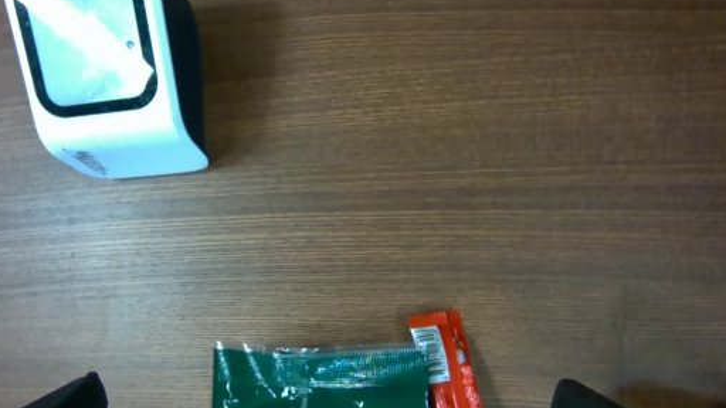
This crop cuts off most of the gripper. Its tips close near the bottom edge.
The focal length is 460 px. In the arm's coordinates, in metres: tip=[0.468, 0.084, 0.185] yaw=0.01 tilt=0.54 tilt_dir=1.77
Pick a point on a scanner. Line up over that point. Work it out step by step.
Scanner: pixel (105, 77)
Where the gripper would land: (363, 318)
Offset right in the image ≈ -0.137 m
Offset up in the image ≈ 0.132 m
Image right, in the arm's axes = (cos(yaw), sin(yaw)) = (cos(0.01), sin(0.01)) = (1.000, 0.010)
Image up, in the arm's axes = (-sin(yaw), cos(yaw)) = (-0.010, 1.000)
Move = offset right × image right + offset up × image up = -0.137 × (1.000, 0.010) + 0.132 × (-0.010, 1.000) = (-0.138, 0.131) m
Target = tip + move = (0.468, 0.084) + (-0.138, 0.131) = (0.330, 0.215) m
Distance to move = √((-0.138)² + 0.131²) = 0.190 m
Lined up before the move (within 0.02 m)? 0.190 ≥ 0.02, so no
